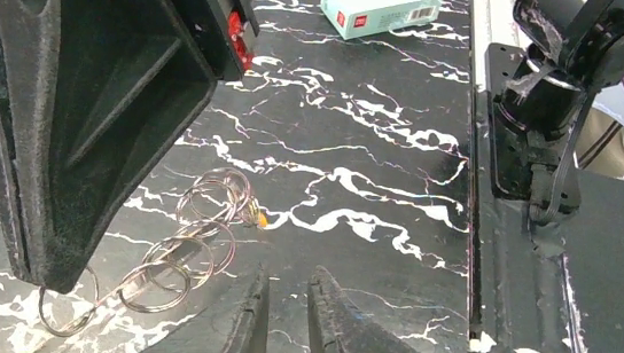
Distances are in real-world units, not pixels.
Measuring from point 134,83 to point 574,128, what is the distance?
381mm

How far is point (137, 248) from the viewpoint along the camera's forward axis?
1.081 feet

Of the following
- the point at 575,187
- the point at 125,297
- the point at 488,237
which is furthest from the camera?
the point at 575,187

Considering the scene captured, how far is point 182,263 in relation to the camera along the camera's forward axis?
327 mm

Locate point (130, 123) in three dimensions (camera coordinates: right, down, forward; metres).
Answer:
(-0.054, -0.016, 0.147)

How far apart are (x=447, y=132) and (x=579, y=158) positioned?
0.12 meters

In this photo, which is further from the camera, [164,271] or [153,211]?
[153,211]

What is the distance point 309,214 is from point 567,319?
0.19 metres

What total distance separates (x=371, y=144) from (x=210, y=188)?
139 mm

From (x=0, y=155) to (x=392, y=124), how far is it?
352mm

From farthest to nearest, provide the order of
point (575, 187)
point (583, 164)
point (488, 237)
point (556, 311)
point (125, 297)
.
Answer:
point (583, 164) > point (575, 187) > point (488, 237) > point (556, 311) > point (125, 297)

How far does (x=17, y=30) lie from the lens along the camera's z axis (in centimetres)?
10.8

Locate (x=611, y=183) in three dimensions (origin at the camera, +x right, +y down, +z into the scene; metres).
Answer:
(0.253, 0.007, 0.425)

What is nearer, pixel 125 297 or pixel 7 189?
pixel 7 189

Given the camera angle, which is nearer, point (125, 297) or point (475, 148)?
point (125, 297)

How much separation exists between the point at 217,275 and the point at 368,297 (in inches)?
4.02

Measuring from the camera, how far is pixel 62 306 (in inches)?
11.68

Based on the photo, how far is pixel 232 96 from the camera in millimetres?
435

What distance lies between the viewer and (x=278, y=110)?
43.1 centimetres

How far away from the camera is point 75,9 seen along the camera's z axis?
12.0cm

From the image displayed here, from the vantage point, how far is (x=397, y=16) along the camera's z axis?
1.690 feet

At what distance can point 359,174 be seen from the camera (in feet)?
1.30

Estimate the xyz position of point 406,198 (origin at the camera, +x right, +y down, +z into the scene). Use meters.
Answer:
(0.073, 0.018, 0.388)
